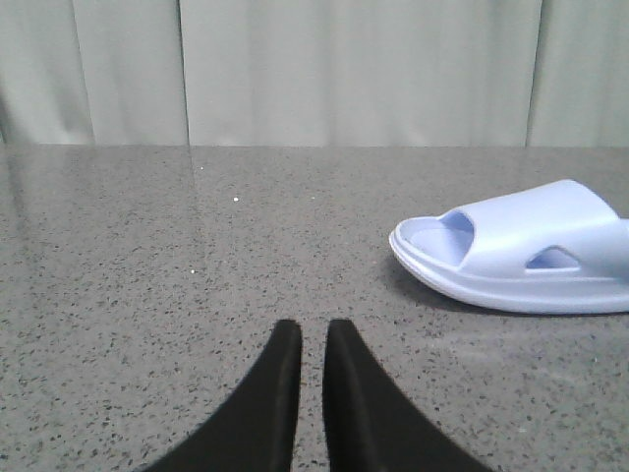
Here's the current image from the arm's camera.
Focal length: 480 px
proximity winner the spot at (369, 217) vs the slipper at (521, 261)	The slipper at (521, 261).
the spot at (173, 432)/the spot at (451, 340) closer to camera	The spot at (173, 432).
the spot at (278, 39) z-depth	58 centimetres.
the spot at (589, 99) distance to camera	61 centimetres.
measured depth of the spot at (159, 37)	58 centimetres.
